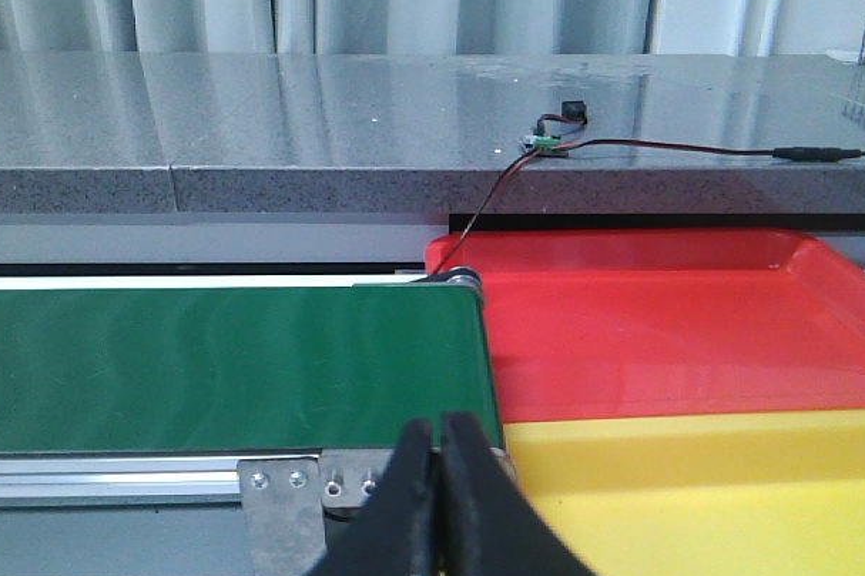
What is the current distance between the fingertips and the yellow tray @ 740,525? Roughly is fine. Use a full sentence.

The distance from the fingertips to the yellow tray @ 740,525 is 28 centimetres.

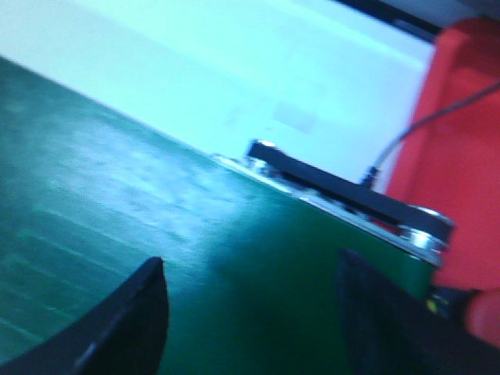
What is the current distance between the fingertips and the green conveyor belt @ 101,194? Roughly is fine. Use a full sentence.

The distance from the fingertips to the green conveyor belt @ 101,194 is 12 centimetres.

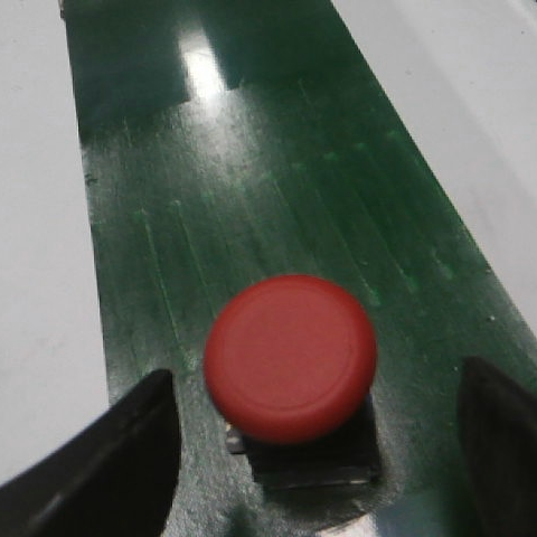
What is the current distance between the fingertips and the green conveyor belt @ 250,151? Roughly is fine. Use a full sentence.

The distance from the fingertips to the green conveyor belt @ 250,151 is 16 centimetres.

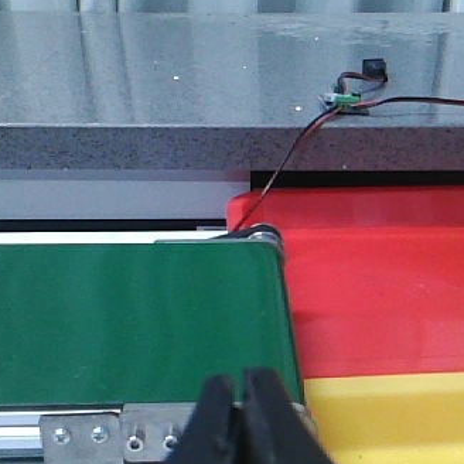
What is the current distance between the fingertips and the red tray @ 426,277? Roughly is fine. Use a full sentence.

The distance from the fingertips to the red tray @ 426,277 is 43 centimetres.

